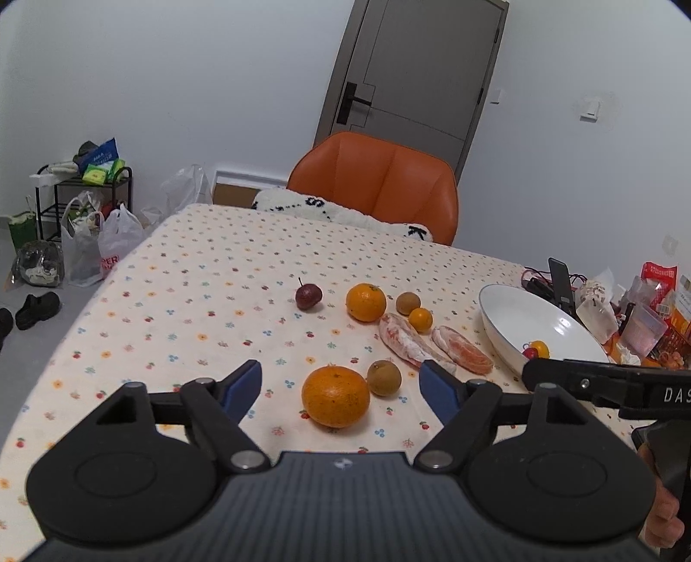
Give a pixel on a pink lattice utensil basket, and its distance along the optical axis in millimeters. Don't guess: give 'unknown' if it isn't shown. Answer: unknown
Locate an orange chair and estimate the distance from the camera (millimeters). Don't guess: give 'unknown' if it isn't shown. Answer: (376, 186), 894mm
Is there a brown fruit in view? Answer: yes
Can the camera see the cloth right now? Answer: yes
